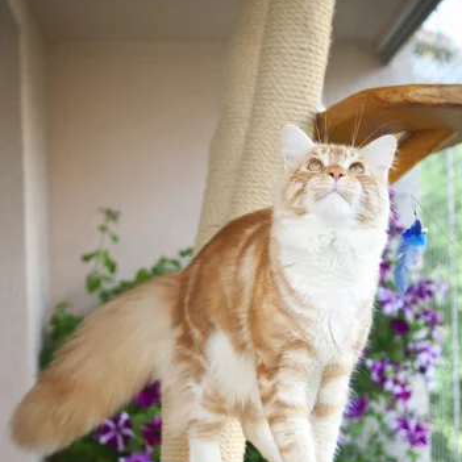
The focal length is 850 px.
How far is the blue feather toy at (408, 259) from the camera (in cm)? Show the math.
Endpoints: (421, 222), (394, 284)
Actual size ≈ 8.3 cm
Size in pixels = √((421 - 394)² + (284 - 222)²) = 68 px
Depth = focal length · actual size / size in pixels = 850 · 8.3 / 68 = 103.8 cm
